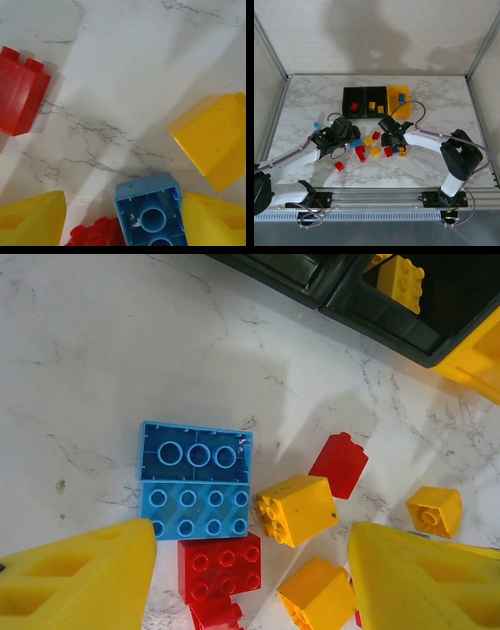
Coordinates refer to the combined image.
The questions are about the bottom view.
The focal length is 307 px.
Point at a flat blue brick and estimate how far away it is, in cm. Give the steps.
Pixel: (195, 478)
Edges: (139, 451), (250, 456)
Size in pixels = √((250 - 139)² + (456 - 451)²) = 111 px
Physical size ≈ 6.4 cm
Distance = focal length · physical size / size in pixels = 307 · 6.4 / 111 = 17.7 cm
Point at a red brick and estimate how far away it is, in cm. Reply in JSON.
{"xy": [218, 568], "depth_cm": 17.5}
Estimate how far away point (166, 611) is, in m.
0.183
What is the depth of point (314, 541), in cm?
23.1
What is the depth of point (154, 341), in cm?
18.4
